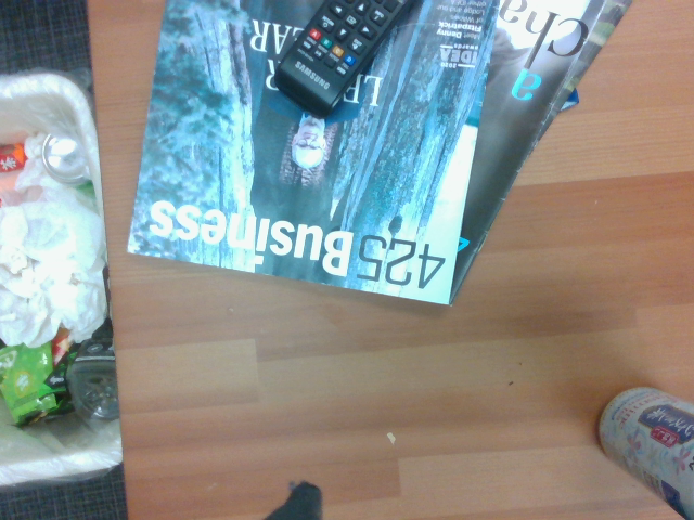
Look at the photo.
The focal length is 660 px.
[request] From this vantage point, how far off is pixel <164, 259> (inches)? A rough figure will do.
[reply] 17 inches.
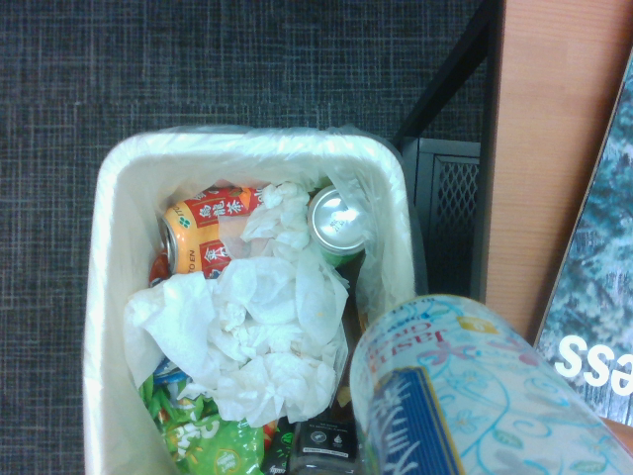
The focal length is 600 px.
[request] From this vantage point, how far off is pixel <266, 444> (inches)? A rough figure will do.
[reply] 20 inches.
